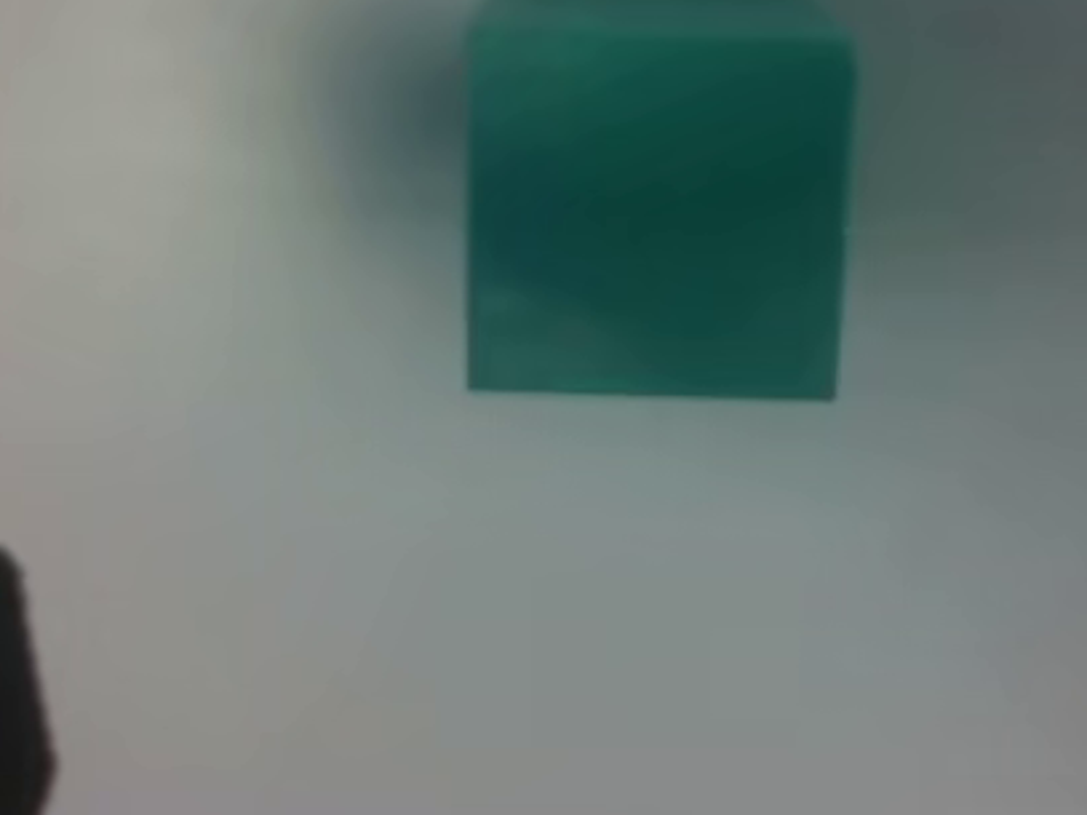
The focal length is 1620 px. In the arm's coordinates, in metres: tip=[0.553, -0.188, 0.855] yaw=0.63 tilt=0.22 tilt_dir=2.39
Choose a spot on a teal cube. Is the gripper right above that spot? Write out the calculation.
Teal cube: at (658, 196)
Spot straight below the gripper: (639, 372)
Offset right in the image ≈ 0.002 m
Offset up in the image ≈ 0.020 m
Image right, in the arm's axes = (cos(yaw), sin(yaw)) = (cos(0.63), sin(0.63)) = (0.808, 0.589)
Image up, in the arm's axes = (-sin(yaw), cos(yaw)) = (-0.589, 0.808)
Move = offset right · image right + offset up · image up = 0.002 · (0.808, 0.589) + 0.020 · (-0.589, 0.808) = (-0.010, 0.017) m
Target = tip + move = (0.553, -0.188) + (-0.010, 0.017) = (0.543, -0.171) m
Distance to move = √((-0.010)² + 0.017²) = 0.01972 m
Lined up (within 0.02 m)? 0.01972 < 0.02, so yes
